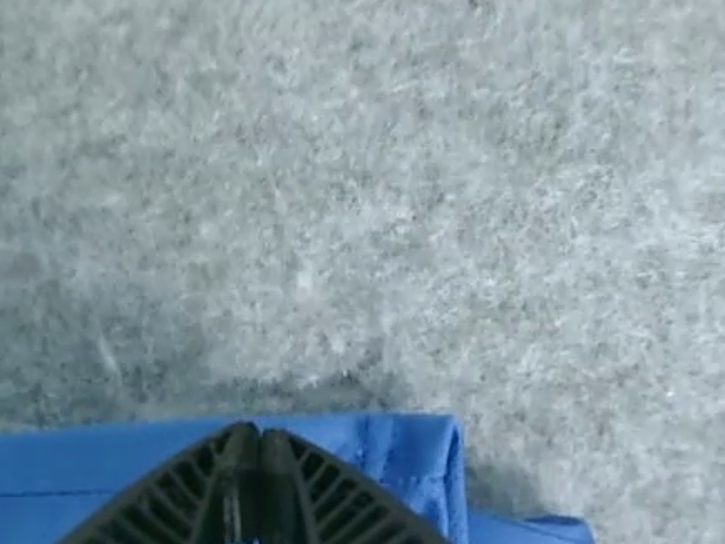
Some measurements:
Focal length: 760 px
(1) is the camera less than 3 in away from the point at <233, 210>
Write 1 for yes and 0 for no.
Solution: 0
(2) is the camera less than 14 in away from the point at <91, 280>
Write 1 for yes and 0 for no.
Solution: 1
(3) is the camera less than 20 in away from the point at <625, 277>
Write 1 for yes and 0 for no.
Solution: 1
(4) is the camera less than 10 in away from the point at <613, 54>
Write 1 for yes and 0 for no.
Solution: 1
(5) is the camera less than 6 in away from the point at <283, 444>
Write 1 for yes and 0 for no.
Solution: 1
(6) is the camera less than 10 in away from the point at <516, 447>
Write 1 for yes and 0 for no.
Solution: 1
